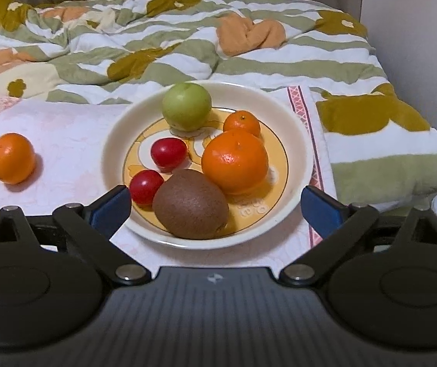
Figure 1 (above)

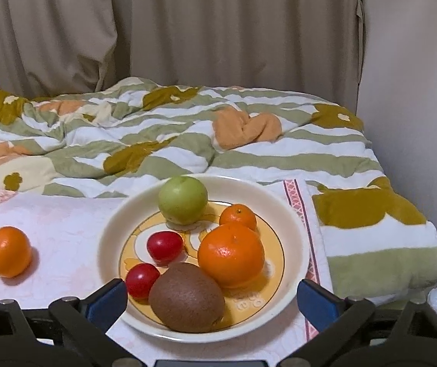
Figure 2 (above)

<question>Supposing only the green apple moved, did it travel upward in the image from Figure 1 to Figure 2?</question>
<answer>no</answer>
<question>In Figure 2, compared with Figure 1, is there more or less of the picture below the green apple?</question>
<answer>less</answer>
